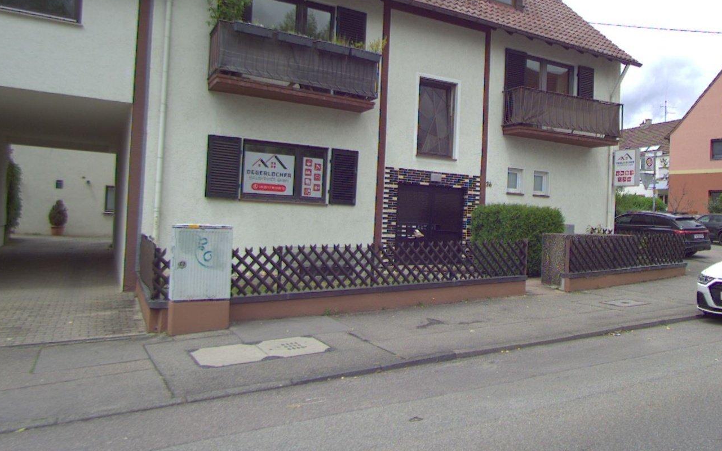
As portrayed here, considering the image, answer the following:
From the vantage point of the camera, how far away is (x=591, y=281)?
1160cm

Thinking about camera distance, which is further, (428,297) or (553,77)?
(553,77)

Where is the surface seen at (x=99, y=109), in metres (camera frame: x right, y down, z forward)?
(-5.67, -2.45, 12.59)

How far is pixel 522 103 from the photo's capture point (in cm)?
1439

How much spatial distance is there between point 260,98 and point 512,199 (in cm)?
744

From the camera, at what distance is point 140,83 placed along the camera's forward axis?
37.0ft

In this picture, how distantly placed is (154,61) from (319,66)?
325cm

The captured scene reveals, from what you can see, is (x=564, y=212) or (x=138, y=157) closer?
(x=138, y=157)

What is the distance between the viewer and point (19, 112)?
13707 mm

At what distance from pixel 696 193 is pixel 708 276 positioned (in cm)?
3430

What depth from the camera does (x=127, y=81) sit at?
11.2 meters

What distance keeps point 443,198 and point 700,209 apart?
99.8 ft

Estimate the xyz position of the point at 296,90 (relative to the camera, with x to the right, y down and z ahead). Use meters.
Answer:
(-1.33, -2.72, 11.70)

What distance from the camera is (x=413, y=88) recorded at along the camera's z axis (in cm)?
1383

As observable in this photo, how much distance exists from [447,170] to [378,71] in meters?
3.02

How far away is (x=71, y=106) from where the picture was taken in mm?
12483

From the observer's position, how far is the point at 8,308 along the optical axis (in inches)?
363

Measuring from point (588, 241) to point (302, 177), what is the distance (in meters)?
6.60

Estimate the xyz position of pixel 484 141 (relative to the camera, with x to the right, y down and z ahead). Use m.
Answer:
(3.38, -2.20, 14.81)

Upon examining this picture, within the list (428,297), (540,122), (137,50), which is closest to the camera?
(428,297)

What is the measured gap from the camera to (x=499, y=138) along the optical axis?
591 inches

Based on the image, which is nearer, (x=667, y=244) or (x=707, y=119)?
(x=667, y=244)

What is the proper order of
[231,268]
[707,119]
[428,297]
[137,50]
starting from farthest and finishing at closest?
[707,119] → [137,50] → [428,297] → [231,268]
